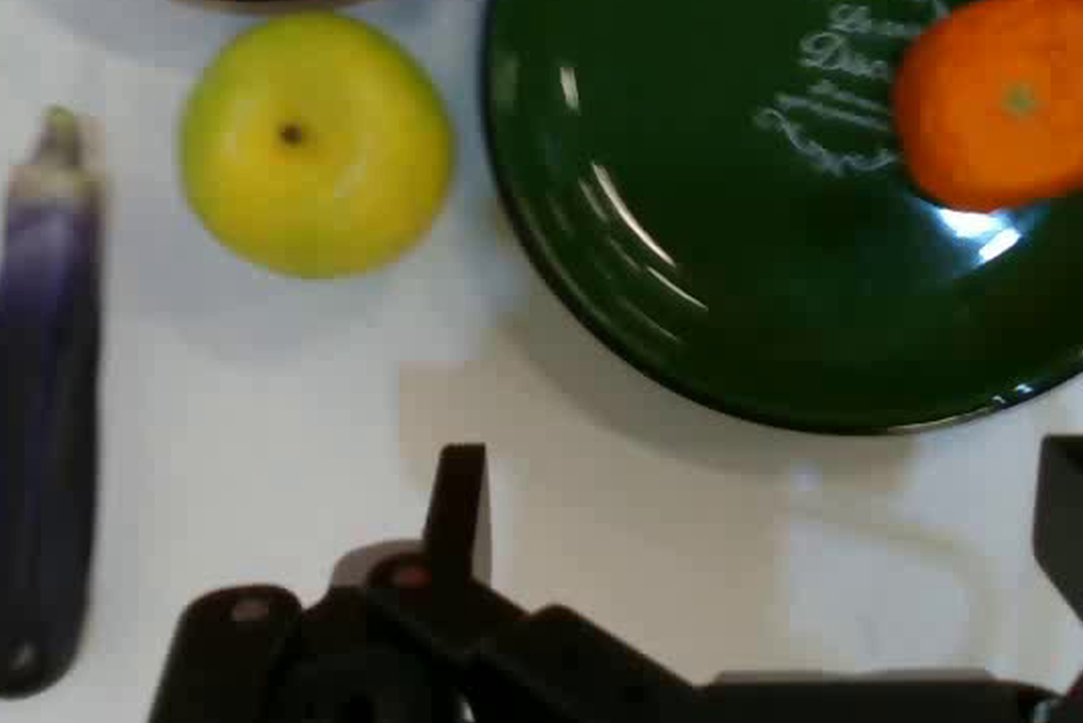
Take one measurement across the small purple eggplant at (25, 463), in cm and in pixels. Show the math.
True span: about 20.9 cm
Opposite edges: (7, 698), (54, 109)
Span in pixels = sqrt((54 - 7)^2 + (698 - 109)^2) = 591 px
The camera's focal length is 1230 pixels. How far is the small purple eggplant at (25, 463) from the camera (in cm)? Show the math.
Depth = focal length * true span / span in pixels = 1230 * 20.9 / 591 = 43.5 cm
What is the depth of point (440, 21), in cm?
42.0
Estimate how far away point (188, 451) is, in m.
0.443
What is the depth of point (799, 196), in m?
0.394
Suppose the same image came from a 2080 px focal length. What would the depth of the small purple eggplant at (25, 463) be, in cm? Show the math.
Depth = focal length * true span / span in pixels = 2080 * 20.9 / 591 = 73.6 cm
